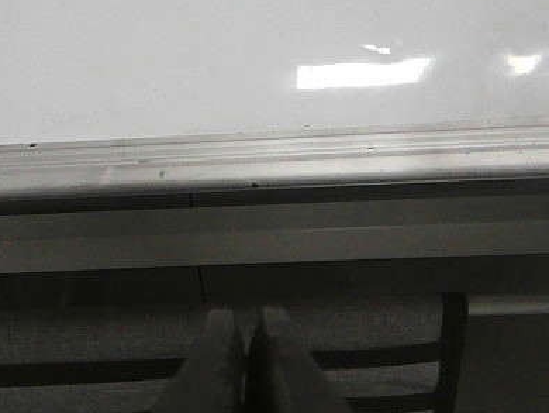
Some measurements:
* **range to pixel (3, 95) (m):** 0.250
* **pixel (65, 82) depth (m):** 0.249
* **pixel (225, 123) depth (m):** 0.251
* **distance from camera to pixel (548, 103) (m):** 0.249
* **pixel (359, 326) vs pixel (110, 150) nearer:** pixel (110, 150)
